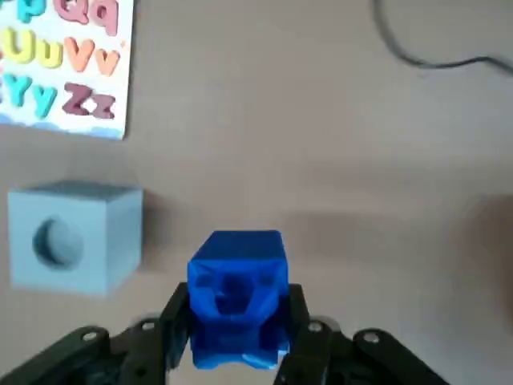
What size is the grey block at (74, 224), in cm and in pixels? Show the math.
True size ≈ 11.4 cm
Edge pixels: (72, 292), (76, 181)
Size in pixels = sqrt((76 - 72)^2 + (292 - 181)^2) = 111 px
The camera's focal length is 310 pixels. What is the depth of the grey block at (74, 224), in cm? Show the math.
Distance from the camera = focal length * true size / size in pixels = 310 * 11.4 / 111 = 31.8 cm
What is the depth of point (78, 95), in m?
0.33
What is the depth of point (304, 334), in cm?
10.2
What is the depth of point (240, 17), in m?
0.31
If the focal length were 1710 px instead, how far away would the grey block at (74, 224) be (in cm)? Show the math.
Distance from the camera = focal length * true size / size in pixels = 1710 * 11.4 / 111 = 175.6 cm
